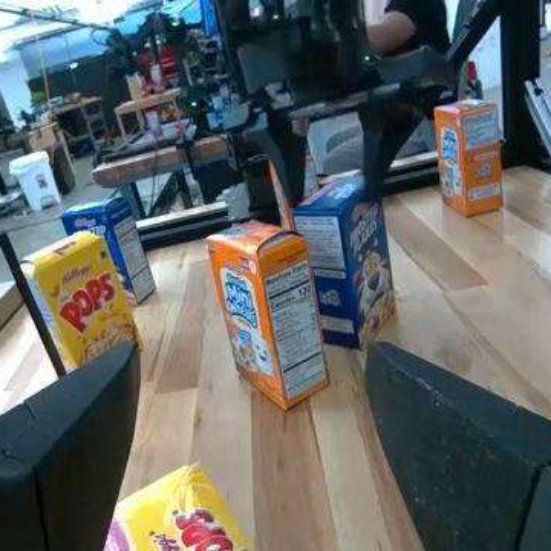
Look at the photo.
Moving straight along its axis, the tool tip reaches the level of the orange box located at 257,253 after 20.6 cm.
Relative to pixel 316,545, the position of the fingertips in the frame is higher.
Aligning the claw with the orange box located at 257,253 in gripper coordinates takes 1.7 cm right and 3.7 cm down.
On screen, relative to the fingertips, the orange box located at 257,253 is higher.
